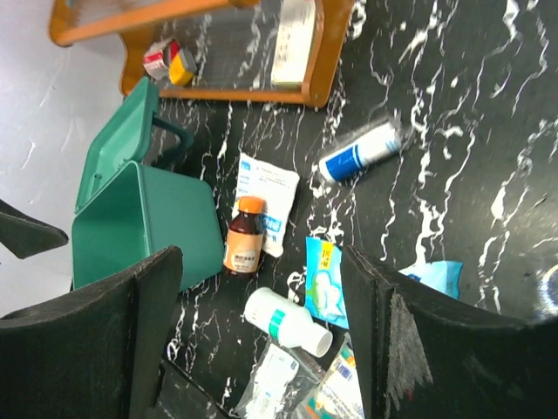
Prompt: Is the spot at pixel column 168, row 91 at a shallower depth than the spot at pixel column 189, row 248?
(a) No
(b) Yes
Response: a

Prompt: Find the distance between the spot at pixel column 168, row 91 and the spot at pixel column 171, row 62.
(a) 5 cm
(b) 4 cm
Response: a

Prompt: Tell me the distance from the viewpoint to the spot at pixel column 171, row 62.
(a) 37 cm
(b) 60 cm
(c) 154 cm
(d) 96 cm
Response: b

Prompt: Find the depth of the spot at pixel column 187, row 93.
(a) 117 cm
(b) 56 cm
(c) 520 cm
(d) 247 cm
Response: b

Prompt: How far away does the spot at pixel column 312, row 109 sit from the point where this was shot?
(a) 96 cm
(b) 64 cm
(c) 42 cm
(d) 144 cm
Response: c

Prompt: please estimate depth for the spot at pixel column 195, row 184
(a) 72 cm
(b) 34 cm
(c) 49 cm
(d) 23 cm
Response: c

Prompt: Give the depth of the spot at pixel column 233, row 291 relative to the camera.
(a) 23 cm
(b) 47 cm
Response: b

